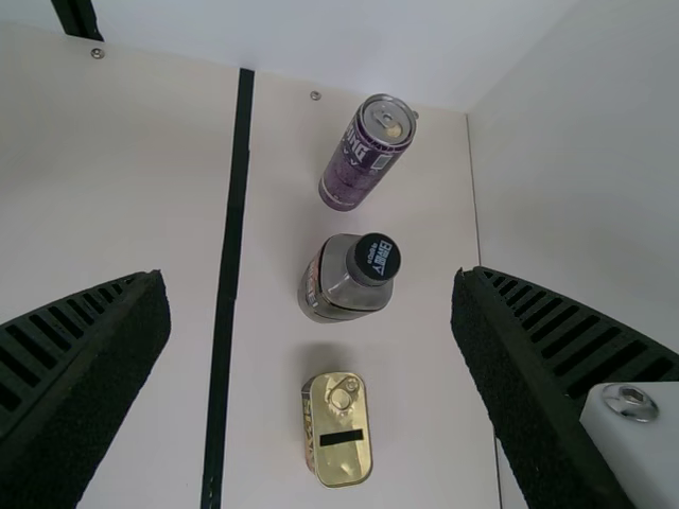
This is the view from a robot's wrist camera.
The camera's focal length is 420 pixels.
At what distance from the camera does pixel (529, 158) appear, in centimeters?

~47.5 cm

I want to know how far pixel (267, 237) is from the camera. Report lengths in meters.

~0.469 m

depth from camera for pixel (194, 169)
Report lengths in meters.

~0.467 m

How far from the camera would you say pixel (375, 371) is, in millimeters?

~460 mm

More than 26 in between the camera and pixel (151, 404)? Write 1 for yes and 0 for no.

0

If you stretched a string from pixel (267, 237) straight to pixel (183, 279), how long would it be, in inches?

~4.0 in

